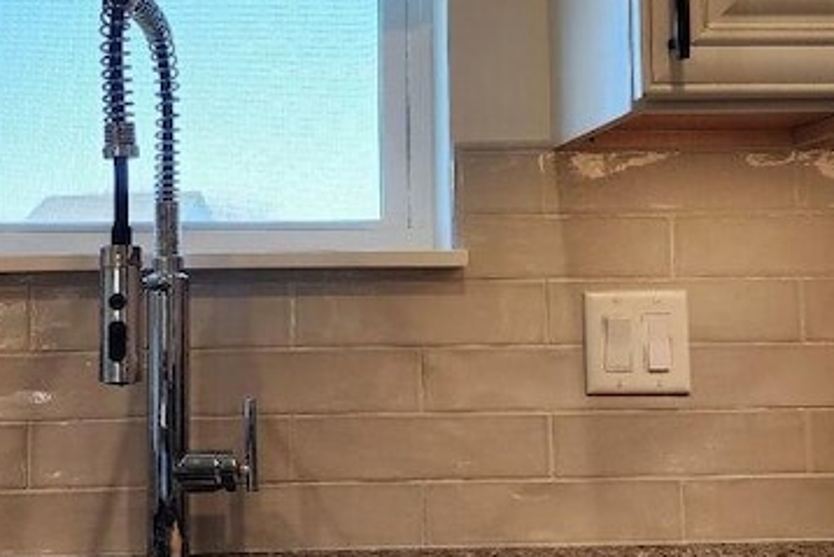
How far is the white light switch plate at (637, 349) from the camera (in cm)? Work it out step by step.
Endpoints: (584, 342), (689, 342)
Physical size ~ 12.2 cm
Size in pixels = 689 - 584 = 105 px
Focal length ~ 1230 px
Distance = focal length * physical size / size in pixels = 1230 * 12.2 / 105 = 142.9 cm
